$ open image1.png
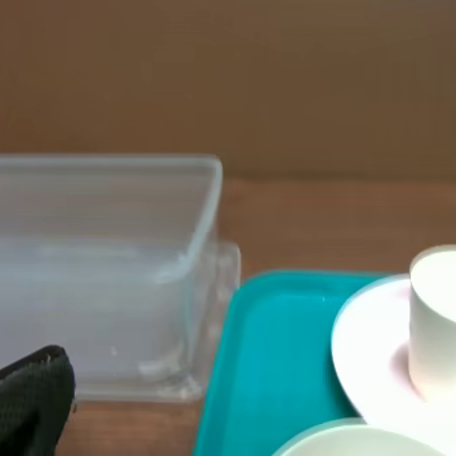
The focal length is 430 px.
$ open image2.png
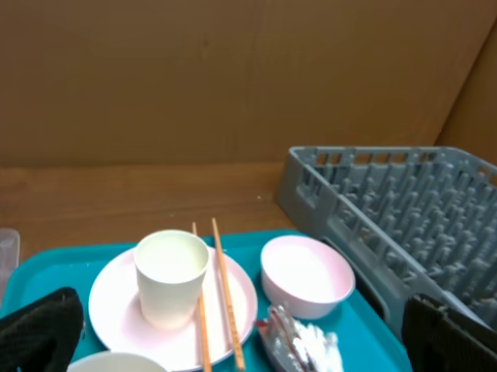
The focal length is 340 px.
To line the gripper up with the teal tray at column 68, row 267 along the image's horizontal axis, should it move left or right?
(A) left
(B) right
A
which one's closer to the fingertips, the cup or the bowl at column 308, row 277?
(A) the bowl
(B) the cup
B
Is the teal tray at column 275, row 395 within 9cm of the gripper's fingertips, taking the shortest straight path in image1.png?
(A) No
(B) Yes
A
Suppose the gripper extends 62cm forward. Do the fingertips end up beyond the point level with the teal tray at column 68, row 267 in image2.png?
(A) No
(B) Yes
B
